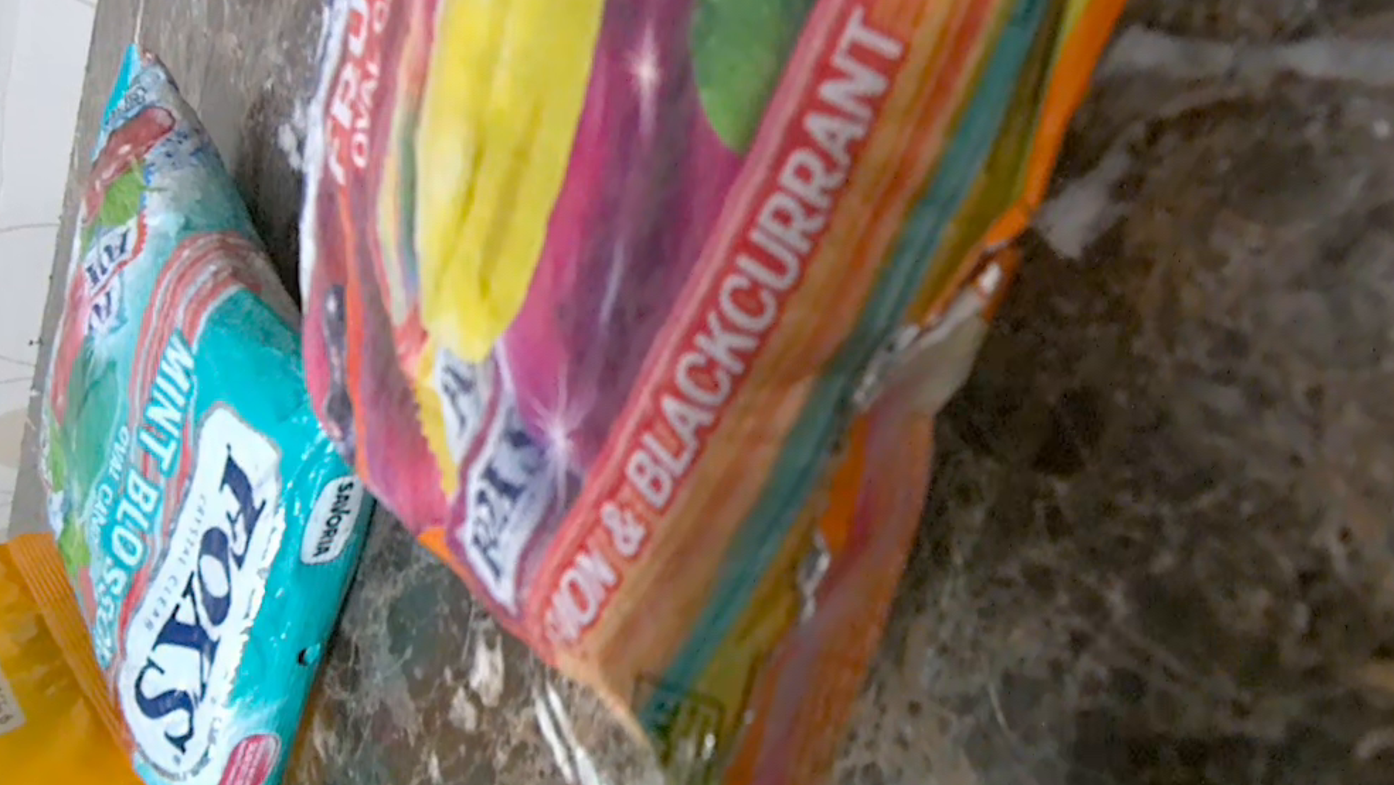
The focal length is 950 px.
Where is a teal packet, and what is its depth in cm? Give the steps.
Position in the image: (208, 505)
Opposite edges: (100, 132), (285, 767)
Span in the image = sqrt((285 - 100)^2 + (767 - 132)^2) = 661 px
Physical span: about 16.0 cm
Distance = focal length * physical span / span in the image = 950 * 16.0 / 661 = 23.0 cm
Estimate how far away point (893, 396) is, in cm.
8.1
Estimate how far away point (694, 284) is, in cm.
8.1
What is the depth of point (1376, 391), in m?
0.08
